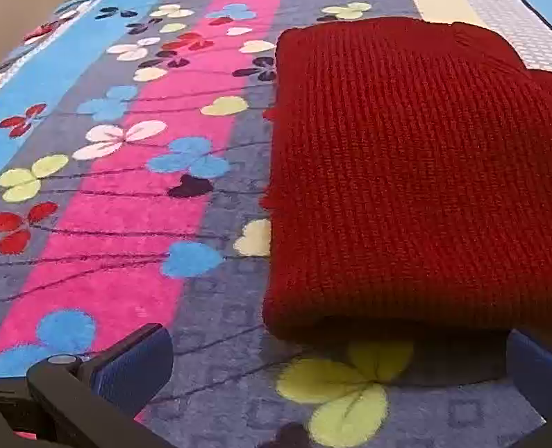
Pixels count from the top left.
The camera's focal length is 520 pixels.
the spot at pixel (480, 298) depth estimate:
22.5 cm
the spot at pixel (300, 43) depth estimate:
39.4 cm
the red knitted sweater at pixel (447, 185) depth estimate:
25.1 cm
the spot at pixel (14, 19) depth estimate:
176.1 cm
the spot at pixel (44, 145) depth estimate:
45.8 cm
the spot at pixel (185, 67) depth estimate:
56.8 cm
